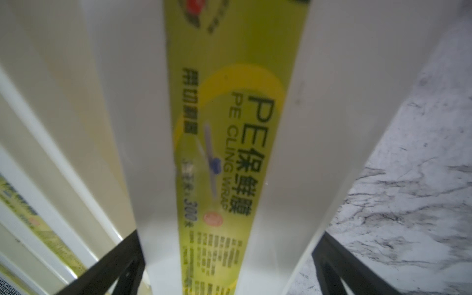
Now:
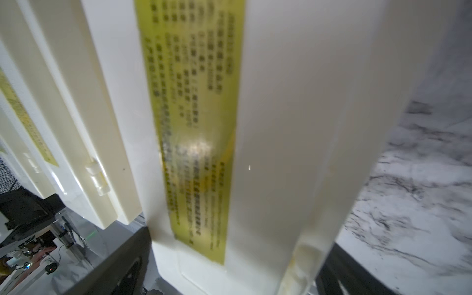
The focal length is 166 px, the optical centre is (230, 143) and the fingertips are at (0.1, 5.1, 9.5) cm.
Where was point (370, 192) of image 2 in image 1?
[368, 227]
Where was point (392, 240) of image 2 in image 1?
[398, 255]
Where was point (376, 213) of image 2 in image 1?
[379, 239]
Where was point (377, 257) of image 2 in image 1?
[394, 269]
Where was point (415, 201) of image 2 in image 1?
[401, 225]
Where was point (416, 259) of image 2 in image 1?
[420, 263]
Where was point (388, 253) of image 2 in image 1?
[400, 264]
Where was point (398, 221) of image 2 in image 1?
[396, 240]
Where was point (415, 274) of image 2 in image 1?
[425, 274]
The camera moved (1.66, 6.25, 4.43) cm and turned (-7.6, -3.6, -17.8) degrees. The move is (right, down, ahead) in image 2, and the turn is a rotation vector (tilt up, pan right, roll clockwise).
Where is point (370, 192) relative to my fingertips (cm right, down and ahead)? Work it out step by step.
Match in image 1: (368, 227)
Lens distortion: small
Without the rotation = (368, 227) rotated by (7.6, 3.6, 17.8) degrees = (347, 242)
Disparity in y = 242 − 192 = 50 px
Pixels from centre = 242 − 143 = 99 px
Depth = (focal length × move down − pixels from centre × move ahead) ÷ disparity = (166 × 6.25 − 99 × 4.43) ÷ 50 = (1037.5 − 438.57) ÷ 50 = 598.93 ÷ 50 = 12.0 cm
Right of the camera ≈ 10.2 cm
Down from the camera ≈ 3.3 cm
Offset = (right, down, depth) − fingertips = (10.2, 3.3, 12.0) − (0.1, 5.1, 9.5) = (10.1, -1.8, 2.5) cm
Would closing now pinch that exact spot? no
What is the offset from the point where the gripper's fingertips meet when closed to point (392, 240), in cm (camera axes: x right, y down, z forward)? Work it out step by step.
Match in image 1: (398, 255)
Lens distortion: small
Without the rotation = (398, 255) rotated by (7.6, 3.6, 17.8) degrees = (364, 275)
Disparity in y = 275 − 240 = 35 px
Pixels from centre = 275 − 143 = 132 px
Depth = (focal length × move down − pixels from centre × move ahead) ÷ disparity = (166 × 6.25 − 132 × 4.43) ÷ 35 = (1037.5 − 584.76) ÷ 35 = 452.74 ÷ 35 = 12.9 cm
Right of the camera ≈ 12.7 cm
Down from the camera ≈ 7.0 cm
Offset = (right, down, depth) − fingertips = (12.7, 7.0, 12.9) − (0.1, 5.1, 9.5) = (12.6, 1.9, 3.4) cm
Would closing now pinch that exact spot? no
